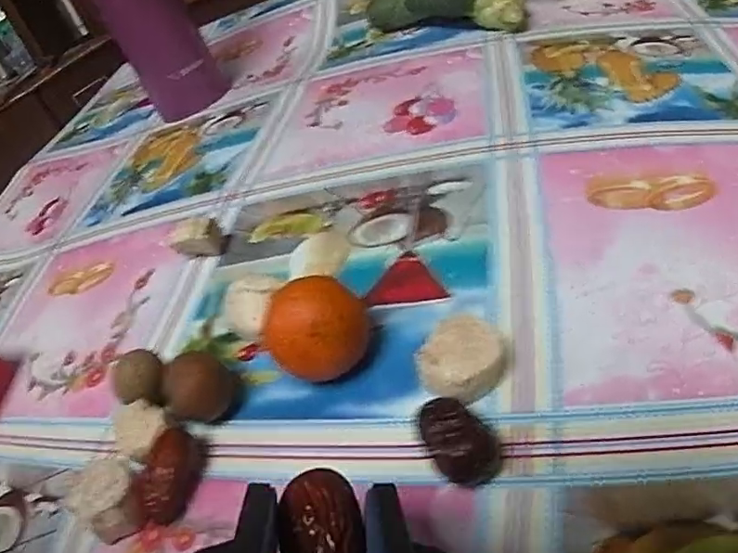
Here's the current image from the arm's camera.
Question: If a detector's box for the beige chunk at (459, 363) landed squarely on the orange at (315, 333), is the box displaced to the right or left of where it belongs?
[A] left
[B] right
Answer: A

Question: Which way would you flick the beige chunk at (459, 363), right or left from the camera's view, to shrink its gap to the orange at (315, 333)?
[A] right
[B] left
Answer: B

